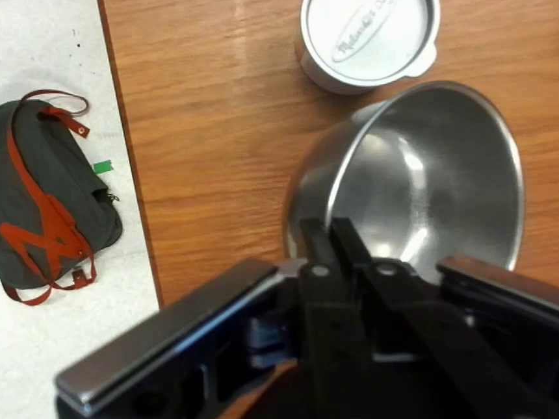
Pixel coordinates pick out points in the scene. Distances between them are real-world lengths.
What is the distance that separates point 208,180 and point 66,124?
0.82 metres

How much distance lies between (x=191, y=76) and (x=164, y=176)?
6.5 centimetres

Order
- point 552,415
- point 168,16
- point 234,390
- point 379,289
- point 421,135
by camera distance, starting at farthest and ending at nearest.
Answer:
point 168,16 > point 421,135 > point 379,289 > point 234,390 > point 552,415

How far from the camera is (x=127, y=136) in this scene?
0.973 ft

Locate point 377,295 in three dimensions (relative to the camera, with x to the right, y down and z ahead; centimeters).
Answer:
(2.5, 2.2, 12.2)

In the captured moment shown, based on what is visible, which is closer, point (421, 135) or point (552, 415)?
point (552, 415)

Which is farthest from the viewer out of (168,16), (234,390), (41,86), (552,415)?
(41,86)

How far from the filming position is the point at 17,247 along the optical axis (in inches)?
38.04

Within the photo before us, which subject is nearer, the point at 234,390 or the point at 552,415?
the point at 552,415

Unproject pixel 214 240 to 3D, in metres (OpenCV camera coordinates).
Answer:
(-0.043, 0.020, 0.310)

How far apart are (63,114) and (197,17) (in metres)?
0.81

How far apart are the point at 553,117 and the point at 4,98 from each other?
105.8cm

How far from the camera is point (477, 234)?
22.4 cm

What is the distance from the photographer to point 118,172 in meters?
1.03

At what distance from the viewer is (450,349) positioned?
98 millimetres

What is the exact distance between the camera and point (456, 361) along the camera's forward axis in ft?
0.31

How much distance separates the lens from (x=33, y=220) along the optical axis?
0.95m

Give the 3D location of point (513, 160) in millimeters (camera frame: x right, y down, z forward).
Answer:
(100, -21, 211)

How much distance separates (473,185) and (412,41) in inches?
3.02

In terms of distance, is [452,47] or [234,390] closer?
[234,390]

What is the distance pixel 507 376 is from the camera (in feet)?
0.30

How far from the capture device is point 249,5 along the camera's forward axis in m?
0.28

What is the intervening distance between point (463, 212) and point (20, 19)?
1.06 meters
